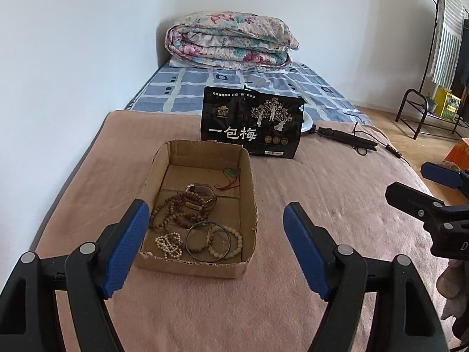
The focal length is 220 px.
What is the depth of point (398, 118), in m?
1.619
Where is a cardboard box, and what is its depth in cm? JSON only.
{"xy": [181, 163], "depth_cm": 47.8}
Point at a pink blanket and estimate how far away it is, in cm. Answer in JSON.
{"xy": [258, 323], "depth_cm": 22.3}
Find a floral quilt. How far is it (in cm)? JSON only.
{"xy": [226, 40], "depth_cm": 112.2}
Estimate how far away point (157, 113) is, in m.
0.677
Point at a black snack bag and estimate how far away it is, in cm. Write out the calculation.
Position in the image: (260, 122)
Endpoints: (202, 114), (300, 129)
Size in the image = sqrt((300 - 202)**2 + (129 - 114)**2) = 99 px
Actual size ~ 23.3 cm
Depth = focal length * actual size / size in the image = 220 * 23.3 / 99 = 51.8 cm
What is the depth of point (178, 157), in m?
0.474
